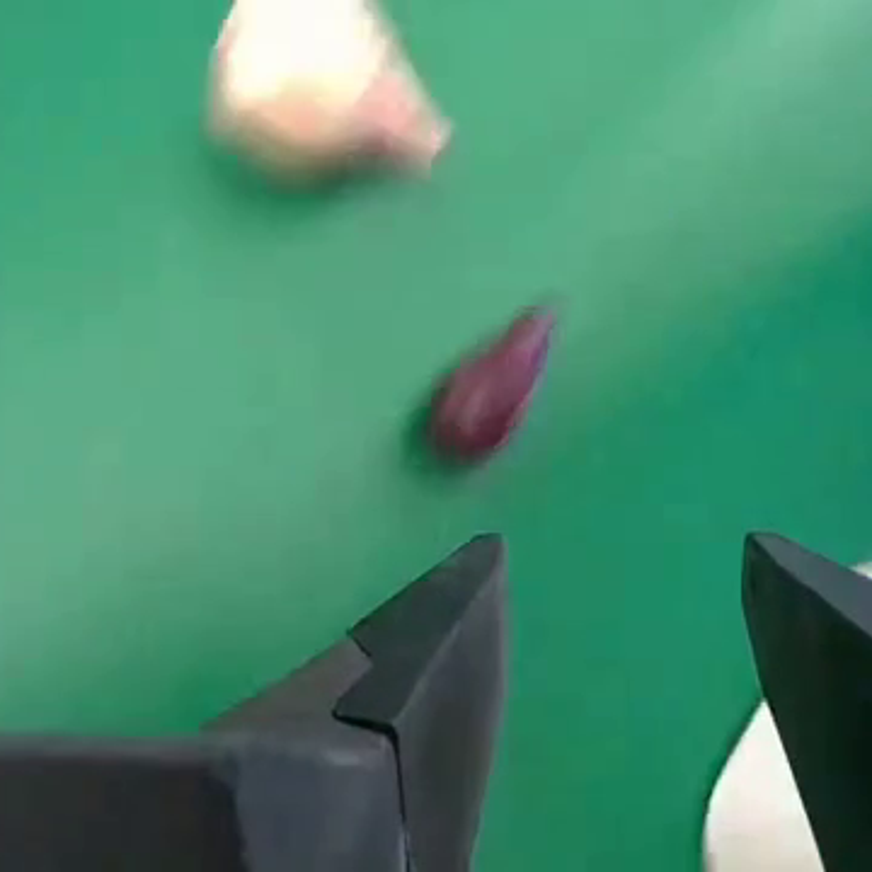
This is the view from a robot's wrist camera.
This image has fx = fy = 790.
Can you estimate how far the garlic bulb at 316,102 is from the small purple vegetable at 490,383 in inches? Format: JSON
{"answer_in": 3.3}
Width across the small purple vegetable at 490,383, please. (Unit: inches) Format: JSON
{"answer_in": 0.9}
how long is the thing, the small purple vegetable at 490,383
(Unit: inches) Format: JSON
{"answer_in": 1.7}
